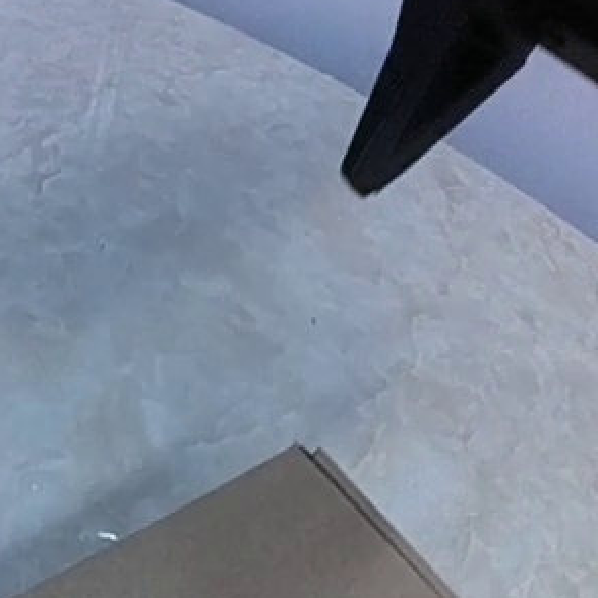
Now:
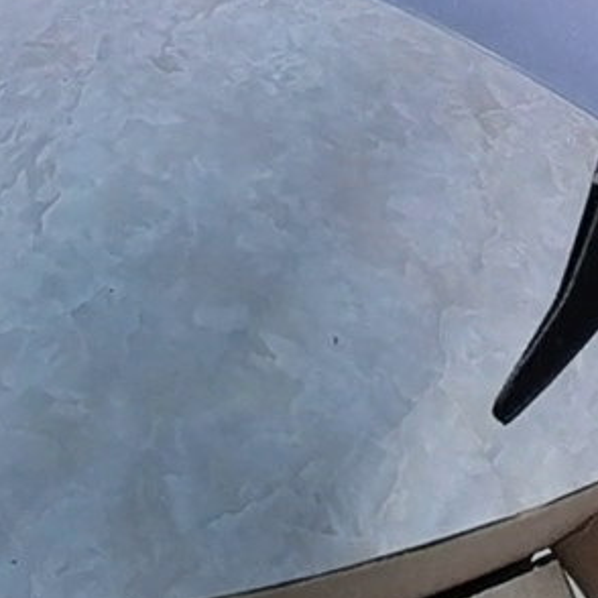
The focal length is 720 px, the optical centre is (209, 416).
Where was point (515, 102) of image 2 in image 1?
[476, 184]
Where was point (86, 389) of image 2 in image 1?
[69, 316]
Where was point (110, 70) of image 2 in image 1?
[117, 95]
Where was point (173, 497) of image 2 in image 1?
[149, 419]
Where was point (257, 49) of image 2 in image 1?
[249, 106]
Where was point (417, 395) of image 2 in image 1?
[392, 377]
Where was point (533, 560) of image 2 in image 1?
moved
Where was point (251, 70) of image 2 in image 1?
[243, 118]
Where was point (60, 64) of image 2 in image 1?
[71, 82]
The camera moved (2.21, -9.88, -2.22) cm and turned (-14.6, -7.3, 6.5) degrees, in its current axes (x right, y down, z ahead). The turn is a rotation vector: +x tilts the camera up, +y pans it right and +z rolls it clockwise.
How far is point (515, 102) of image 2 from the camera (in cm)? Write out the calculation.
Match in image 1: (476, 184)
Lens distortion: too large to triangulate
Estimated depth ~ 42.1 cm
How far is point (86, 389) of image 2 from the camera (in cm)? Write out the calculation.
Match in image 1: (69, 316)
Lens distortion: small
Without the rotation = (69, 316) rotated by (14.6, 7.3, -6.5) degrees = (135, 134)
Disparity in y = 134 - 389 = -255 px
Pixels from centre = 134 - 416 = -282 px
Depth = (focal length * move down - pixels from centre * move ahead) / disparity = (720 * (-9.88) - (-282) * (-2.22)) / (-255) = (-7113.6 - 626.04) / (-255) = -7739.64 / (-255) = 30.4 cm
